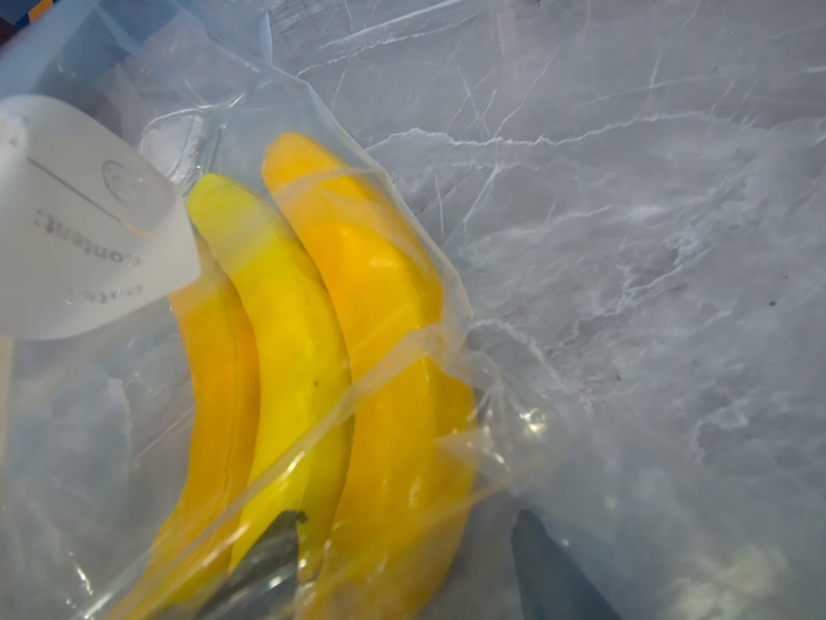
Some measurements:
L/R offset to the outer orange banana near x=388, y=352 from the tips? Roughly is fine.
Left by 6 mm

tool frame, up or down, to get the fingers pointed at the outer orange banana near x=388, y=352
Up

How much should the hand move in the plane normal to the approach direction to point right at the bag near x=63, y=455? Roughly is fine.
Left by 177 mm / down by 53 mm

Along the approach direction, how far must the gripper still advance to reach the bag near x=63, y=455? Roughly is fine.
76 mm

